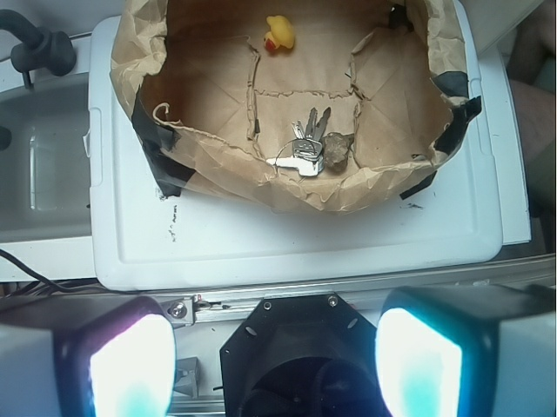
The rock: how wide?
~0.022 m
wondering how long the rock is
~0.038 m
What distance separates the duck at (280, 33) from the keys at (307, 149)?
~0.117 m
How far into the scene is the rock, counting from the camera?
~0.261 m
